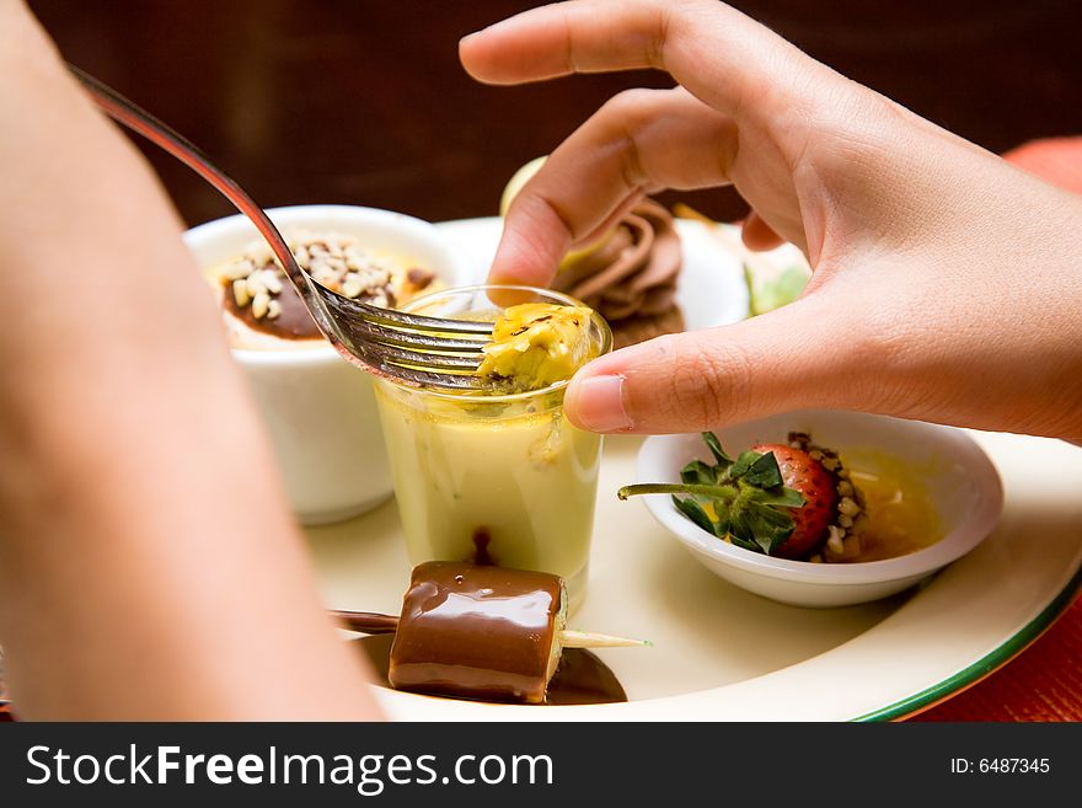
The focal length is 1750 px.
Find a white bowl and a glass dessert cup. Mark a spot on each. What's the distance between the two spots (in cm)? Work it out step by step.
White bowl: pixel (842, 433), depth ≈ 42.6 cm
Glass dessert cup: pixel (494, 459), depth ≈ 37.7 cm
Gap in the image plane ≈ 8.3 cm
Depth gap = 42.6 - 37.7 = 4.9 cm
Distance = √(gap in the image plane² + depth gap²) = √(8.3² + 4.9²) = 9.6 cm
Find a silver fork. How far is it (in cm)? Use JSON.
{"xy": [331, 309], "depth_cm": 39.0}
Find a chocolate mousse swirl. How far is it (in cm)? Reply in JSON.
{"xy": [631, 274], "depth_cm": 49.2}
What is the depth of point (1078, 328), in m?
0.353
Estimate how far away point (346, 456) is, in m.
0.423
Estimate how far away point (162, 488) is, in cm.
21.3
